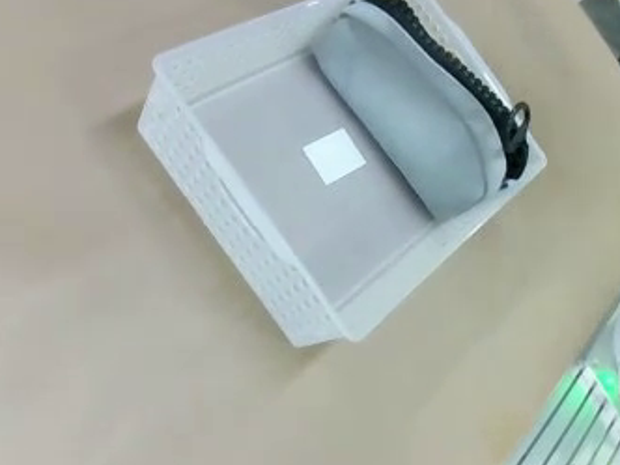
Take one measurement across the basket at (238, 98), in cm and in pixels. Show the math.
Real span ≈ 21.3 cm
Edge pixels: (255, 20), (435, 268)
Span in the image = sqrt((435 - 255)^2 + (268 - 20)^2) = 306 px
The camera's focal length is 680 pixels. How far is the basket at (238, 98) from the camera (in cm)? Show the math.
Depth = focal length * real span / span in the image = 680 * 21.3 / 306 = 47.3 cm
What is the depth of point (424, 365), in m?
0.524
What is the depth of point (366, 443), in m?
0.476
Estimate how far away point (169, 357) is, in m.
0.418
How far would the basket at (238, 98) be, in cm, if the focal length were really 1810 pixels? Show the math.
Depth = focal length * real span / span in the image = 1810 * 21.3 / 306 = 126.0 cm
